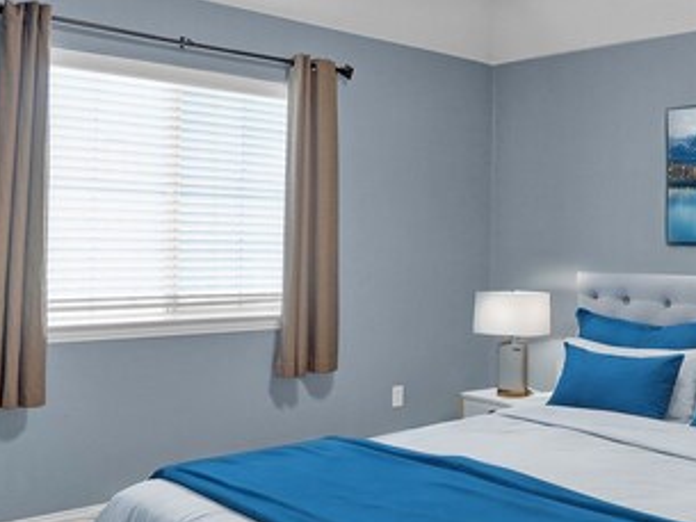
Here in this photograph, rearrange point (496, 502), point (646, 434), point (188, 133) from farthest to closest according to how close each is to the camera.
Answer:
point (188, 133)
point (646, 434)
point (496, 502)

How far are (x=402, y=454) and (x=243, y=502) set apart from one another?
73 cm

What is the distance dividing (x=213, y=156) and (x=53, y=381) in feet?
4.25

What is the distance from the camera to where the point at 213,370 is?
4.47m

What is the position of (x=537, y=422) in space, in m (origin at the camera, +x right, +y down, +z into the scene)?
(0.80, 0.68, 3.76)

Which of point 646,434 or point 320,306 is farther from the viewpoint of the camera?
point 320,306

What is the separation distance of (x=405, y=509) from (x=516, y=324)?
2.22 meters

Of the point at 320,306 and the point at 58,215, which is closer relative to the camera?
the point at 58,215

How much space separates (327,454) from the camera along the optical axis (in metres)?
3.20

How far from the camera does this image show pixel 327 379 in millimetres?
4890

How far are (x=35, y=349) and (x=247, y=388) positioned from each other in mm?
1152

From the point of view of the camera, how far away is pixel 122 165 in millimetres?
4139

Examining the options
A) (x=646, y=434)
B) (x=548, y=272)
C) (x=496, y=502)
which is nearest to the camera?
(x=496, y=502)

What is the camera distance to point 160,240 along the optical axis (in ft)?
14.1

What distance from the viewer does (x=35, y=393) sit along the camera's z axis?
12.5 feet

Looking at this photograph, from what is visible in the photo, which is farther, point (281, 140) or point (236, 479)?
point (281, 140)

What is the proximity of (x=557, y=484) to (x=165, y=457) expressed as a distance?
2.13 m

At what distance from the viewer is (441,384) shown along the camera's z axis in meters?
5.42

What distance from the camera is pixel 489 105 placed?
5575 millimetres

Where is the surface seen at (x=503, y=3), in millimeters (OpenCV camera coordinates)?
(957, -1586, 5361)

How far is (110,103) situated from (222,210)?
0.77m

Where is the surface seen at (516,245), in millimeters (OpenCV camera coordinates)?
(1044, -101, 5436)

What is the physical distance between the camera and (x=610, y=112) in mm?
4861
